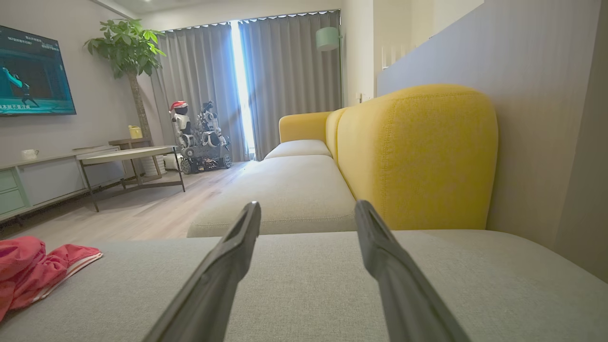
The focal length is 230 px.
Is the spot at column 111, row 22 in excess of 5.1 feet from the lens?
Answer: yes
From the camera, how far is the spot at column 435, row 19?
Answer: approximately 4.4 feet
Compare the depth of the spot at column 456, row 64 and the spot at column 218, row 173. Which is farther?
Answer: the spot at column 218, row 173
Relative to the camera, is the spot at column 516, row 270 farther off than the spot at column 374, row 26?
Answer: no
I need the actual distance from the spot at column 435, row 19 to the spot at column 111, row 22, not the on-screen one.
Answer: approximately 11.6 feet
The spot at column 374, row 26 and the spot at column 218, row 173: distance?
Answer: approximately 7.9 feet
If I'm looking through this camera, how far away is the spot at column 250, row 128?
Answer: approximately 12.6 feet
